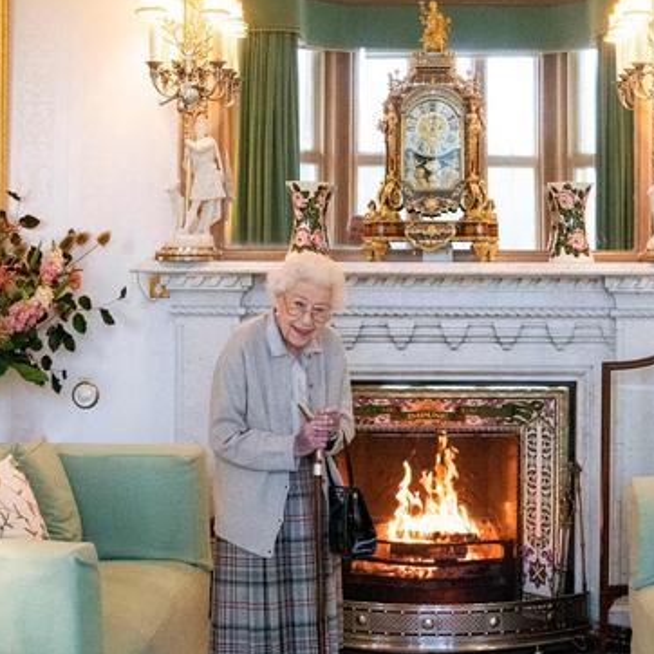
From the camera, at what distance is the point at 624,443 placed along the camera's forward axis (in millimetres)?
5874

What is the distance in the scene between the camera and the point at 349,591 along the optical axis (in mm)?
5877

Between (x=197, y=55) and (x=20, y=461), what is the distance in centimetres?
193

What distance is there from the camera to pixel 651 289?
19.1 ft

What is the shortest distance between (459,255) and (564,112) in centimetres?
72

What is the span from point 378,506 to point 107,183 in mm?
1718

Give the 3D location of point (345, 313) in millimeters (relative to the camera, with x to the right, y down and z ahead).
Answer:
(74, -54, 5848)

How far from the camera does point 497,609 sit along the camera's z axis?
5.61 meters

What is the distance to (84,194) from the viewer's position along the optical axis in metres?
5.88

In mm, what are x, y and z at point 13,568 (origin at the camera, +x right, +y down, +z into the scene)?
(-696, 535, 3287)

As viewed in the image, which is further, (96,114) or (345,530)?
(96,114)

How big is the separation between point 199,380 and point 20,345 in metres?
0.75

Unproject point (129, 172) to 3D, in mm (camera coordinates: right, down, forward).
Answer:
(-794, -619, 5885)

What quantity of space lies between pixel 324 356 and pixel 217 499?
496 mm

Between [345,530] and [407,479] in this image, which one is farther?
[407,479]

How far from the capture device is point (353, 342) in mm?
5860

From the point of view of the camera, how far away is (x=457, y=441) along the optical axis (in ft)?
19.9

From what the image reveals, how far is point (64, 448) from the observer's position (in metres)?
5.01

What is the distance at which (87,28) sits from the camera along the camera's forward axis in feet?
19.2

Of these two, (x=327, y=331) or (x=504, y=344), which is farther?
(x=504, y=344)

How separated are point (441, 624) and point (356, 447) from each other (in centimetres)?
87
